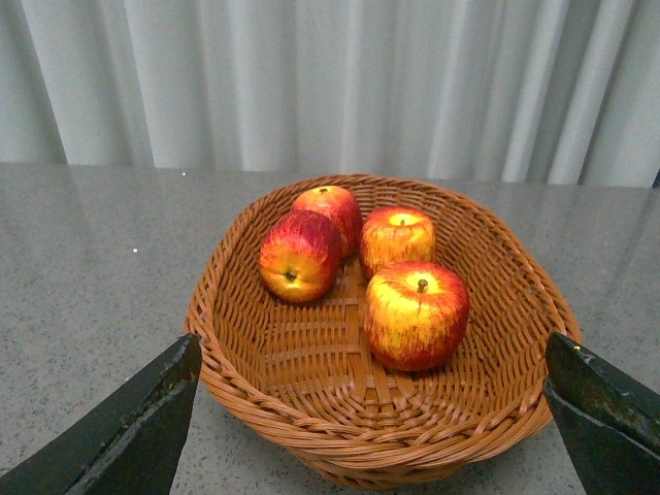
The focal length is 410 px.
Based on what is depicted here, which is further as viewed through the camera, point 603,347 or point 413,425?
point 603,347

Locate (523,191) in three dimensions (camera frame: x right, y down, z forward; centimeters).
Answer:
(29.5, -9.5, 62.5)

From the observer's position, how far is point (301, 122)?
0.68 m

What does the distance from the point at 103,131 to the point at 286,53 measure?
1.077 feet

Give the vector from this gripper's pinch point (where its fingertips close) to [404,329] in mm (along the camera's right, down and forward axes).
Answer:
(37, 25, 149)

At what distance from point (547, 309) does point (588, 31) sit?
1.712 feet

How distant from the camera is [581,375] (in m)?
0.08

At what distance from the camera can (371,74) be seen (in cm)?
60.2

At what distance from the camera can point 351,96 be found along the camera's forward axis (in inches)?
23.87

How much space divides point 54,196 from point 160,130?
18.2 centimetres

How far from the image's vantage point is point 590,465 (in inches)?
3.28

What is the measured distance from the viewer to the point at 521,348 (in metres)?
0.26

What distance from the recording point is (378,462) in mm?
165

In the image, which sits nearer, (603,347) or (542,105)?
(603,347)

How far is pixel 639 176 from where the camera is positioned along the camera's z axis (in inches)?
25.51

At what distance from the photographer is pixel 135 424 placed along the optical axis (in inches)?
2.80

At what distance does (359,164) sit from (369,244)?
35.3cm

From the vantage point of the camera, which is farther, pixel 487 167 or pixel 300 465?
pixel 487 167

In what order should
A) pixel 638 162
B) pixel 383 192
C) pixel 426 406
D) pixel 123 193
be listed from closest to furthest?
pixel 426 406, pixel 383 192, pixel 123 193, pixel 638 162

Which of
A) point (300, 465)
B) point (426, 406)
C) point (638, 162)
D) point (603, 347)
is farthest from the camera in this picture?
point (638, 162)

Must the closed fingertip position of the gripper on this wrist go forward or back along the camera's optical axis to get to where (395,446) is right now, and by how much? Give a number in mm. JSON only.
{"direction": "forward", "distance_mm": 68}

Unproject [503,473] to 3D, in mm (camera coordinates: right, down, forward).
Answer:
(97, 123, 228)

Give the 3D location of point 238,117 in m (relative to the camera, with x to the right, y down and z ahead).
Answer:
(-0.143, -0.214, 0.642)

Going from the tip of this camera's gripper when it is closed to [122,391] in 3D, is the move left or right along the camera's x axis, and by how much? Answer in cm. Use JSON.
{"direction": "left", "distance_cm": 4.8}

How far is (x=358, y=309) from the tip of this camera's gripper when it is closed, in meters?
0.24

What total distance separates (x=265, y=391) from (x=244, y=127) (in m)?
0.49

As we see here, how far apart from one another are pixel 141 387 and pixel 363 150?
617 mm
